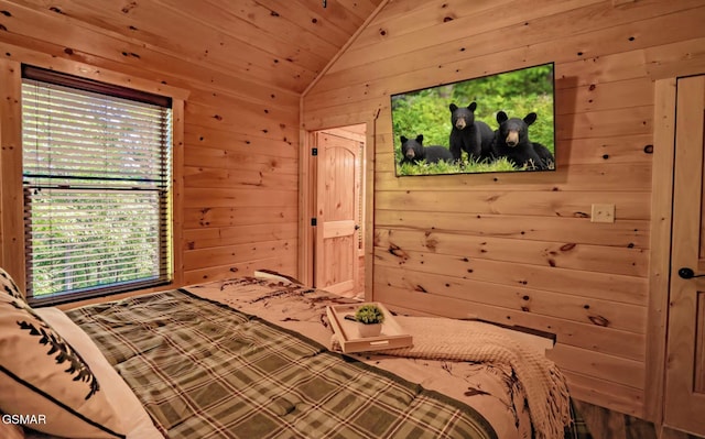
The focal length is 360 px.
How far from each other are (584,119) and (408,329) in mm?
1862

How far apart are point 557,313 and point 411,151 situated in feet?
5.25

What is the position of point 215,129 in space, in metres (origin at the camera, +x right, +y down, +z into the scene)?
(-1.22, -0.81, 3.19)

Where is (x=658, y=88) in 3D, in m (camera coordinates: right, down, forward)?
(1.75, -0.75, 2.05)

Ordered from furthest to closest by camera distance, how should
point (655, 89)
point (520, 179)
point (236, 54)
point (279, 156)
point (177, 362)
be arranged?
point (279, 156)
point (236, 54)
point (520, 179)
point (655, 89)
point (177, 362)

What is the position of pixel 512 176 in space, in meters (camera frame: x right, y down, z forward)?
(1.15, -0.31, 2.57)

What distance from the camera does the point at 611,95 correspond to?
7.20 ft

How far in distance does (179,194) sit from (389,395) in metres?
2.53

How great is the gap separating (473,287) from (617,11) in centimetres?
200

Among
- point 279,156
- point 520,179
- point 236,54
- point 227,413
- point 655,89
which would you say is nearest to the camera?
point 227,413

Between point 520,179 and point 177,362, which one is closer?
point 177,362

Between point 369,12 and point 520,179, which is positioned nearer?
point 520,179

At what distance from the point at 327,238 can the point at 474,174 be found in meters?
2.00

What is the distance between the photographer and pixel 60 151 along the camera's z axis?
2332mm

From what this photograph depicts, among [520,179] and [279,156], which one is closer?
[520,179]

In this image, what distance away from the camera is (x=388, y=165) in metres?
3.26

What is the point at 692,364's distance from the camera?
79.0 inches

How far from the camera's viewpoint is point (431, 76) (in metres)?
2.94

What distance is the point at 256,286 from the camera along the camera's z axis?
2.15 meters

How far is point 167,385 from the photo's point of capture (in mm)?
1061

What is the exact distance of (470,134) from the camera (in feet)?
8.57

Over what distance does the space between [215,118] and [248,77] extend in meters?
0.54

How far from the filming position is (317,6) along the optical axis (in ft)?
9.78
